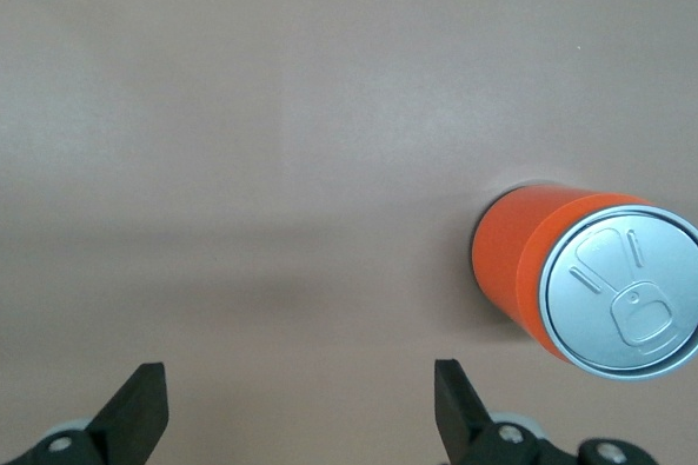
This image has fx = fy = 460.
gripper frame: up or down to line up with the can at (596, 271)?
down
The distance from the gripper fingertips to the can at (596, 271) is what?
35.9 centimetres
